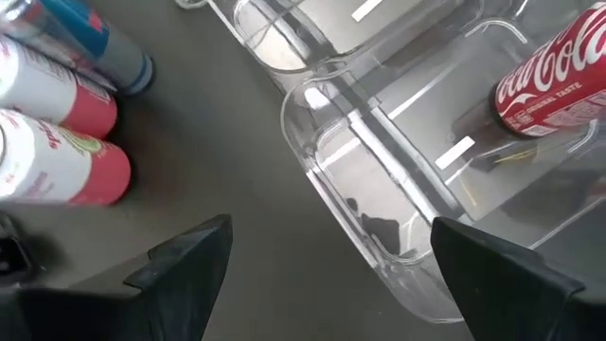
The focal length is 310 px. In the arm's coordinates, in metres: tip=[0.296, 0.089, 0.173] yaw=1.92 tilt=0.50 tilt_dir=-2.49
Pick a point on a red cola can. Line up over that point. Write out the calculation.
Red cola can: at (555, 70)
Where the gripper would land: (346, 214)
Error right in the image ~ 0.140 m
Error up in the image ~ 0.095 m
Image right, in the arm's axes = (cos(yaw), sin(yaw)) = (cos(1.92), sin(1.92)) = (-0.342, 0.940)
Image up, in the arm's axes = (-sin(yaw), cos(yaw)) = (-0.940, -0.342)
Move = error right * image right + error up * image up = 0.140 * (-0.342, 0.940) + 0.095 * (-0.940, -0.342) = (-0.137, 0.099) m
Target = tip + move = (0.296, 0.089) + (-0.137, 0.099) = (0.159, 0.188) m
Distance to move = sqrt((-0.137)**2 + 0.099**2) = 0.169 m
Lined up to begin with (within 0.02 m)? 0.169 >= 0.02, so no
